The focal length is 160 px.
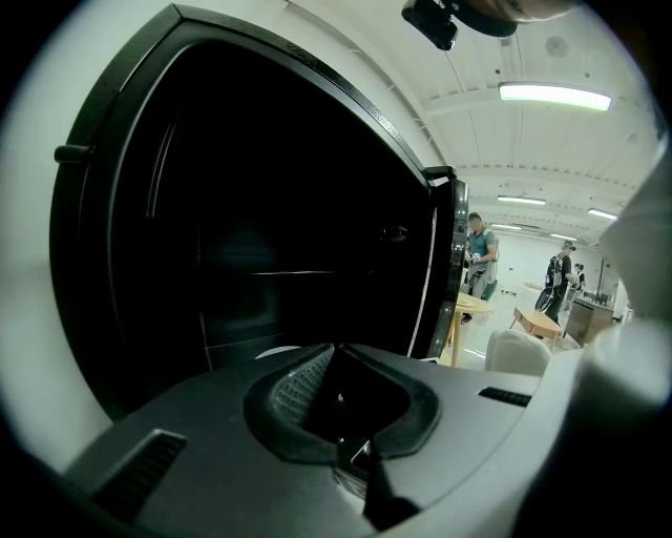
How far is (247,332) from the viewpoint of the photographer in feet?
1.171

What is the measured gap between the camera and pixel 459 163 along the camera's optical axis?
2812 millimetres

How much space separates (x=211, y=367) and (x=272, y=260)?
326 millimetres

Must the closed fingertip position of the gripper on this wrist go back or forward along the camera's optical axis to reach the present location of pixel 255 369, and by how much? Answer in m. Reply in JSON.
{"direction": "back", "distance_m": 0.044}

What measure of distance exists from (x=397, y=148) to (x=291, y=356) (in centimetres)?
21.1

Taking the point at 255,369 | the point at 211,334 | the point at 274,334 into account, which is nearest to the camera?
the point at 255,369

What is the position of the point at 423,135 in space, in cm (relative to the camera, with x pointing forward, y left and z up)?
(191.9, -139.0, 214.8)

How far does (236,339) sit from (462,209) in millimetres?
552

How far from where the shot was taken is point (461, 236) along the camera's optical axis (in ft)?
0.720

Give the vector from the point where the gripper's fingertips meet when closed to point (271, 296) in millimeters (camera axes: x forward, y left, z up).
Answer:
(282, 180, -22)

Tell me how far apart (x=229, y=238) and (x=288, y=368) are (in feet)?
1.099

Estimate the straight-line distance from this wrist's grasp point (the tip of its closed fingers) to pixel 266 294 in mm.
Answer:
332

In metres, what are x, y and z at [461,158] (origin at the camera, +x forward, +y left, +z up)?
(2.588, -2.788, 2.475)

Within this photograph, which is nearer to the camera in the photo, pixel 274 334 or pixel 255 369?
pixel 255 369

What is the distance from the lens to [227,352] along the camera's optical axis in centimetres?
32.5

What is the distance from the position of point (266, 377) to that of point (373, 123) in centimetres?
19.8

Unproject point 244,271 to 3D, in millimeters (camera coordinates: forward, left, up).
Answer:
(338, 217, -8)

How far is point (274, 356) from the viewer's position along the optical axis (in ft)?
0.267

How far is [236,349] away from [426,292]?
453 millimetres

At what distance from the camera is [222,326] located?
0.316 m

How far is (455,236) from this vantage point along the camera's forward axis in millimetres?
217

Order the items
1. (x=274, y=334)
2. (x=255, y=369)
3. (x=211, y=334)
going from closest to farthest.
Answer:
(x=255, y=369) → (x=211, y=334) → (x=274, y=334)

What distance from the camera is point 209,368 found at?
11.71 inches

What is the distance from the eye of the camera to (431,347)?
0.240 metres

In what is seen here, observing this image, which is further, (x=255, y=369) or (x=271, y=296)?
(x=271, y=296)
